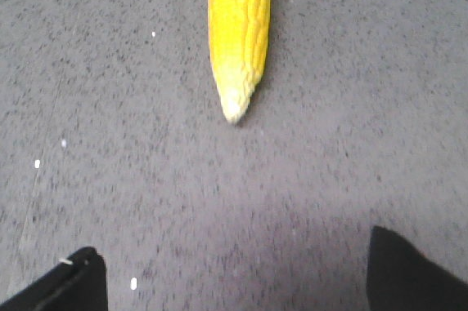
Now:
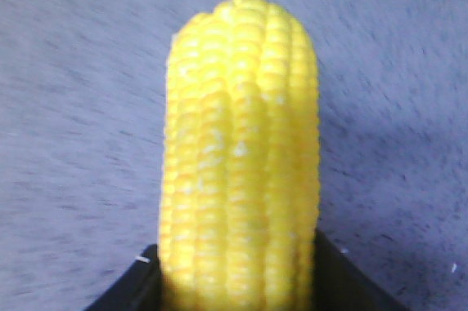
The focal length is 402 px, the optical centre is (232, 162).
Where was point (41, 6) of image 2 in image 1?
out of view
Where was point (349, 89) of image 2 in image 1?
out of view
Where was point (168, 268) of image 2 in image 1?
moved
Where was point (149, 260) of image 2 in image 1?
on the gripper
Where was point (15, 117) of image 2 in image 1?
out of view
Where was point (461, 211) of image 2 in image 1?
[342, 3]
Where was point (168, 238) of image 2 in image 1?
moved
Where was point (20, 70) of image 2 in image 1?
out of view
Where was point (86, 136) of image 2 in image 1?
out of view
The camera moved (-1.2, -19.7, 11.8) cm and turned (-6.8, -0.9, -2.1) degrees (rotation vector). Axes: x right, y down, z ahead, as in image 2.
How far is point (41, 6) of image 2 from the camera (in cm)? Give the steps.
In image 1: out of view, so can't triangulate
Depth by eye ≈ 22.8 cm
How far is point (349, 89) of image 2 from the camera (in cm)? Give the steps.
In image 1: out of view, so can't triangulate
Depth by eye ≈ 22.2 cm
